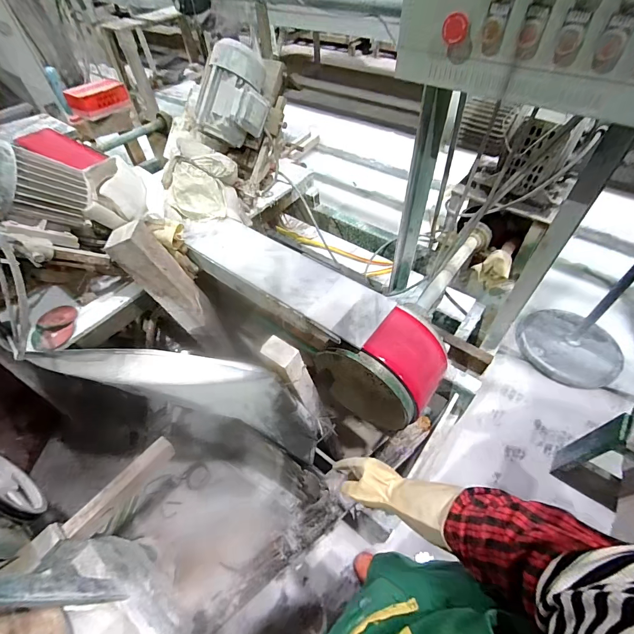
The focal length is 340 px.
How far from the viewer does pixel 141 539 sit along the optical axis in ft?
3.817

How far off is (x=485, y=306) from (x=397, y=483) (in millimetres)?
932

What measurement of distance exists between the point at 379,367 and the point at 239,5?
90.84 inches

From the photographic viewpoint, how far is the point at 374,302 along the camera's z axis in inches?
30.14

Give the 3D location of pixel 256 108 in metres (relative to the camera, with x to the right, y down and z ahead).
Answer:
(-0.165, -0.564, 0.923)

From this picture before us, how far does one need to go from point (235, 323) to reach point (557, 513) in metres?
1.020

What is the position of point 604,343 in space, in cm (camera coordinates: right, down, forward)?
(127.4, 11.5, 150.8)

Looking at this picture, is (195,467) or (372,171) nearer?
(195,467)

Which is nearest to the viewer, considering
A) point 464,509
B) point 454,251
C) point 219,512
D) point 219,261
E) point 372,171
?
point 464,509

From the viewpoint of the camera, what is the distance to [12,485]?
748mm

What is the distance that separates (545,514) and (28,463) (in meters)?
1.639

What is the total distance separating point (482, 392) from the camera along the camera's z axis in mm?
1454

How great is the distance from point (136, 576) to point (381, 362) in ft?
2.887

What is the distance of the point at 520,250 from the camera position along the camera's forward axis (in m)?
1.071

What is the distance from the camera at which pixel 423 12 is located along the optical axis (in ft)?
1.843

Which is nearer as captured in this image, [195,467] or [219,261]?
[219,261]

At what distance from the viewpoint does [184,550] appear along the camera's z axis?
1137 millimetres

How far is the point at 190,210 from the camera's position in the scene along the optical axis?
97.7cm

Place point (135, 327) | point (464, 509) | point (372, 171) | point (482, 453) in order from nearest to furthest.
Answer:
point (464, 509)
point (482, 453)
point (135, 327)
point (372, 171)

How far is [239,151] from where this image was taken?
1.092 meters

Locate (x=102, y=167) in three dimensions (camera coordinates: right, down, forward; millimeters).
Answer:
(-536, -374, 851)

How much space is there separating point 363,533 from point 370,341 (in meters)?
0.775

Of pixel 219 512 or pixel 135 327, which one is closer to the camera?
pixel 219 512
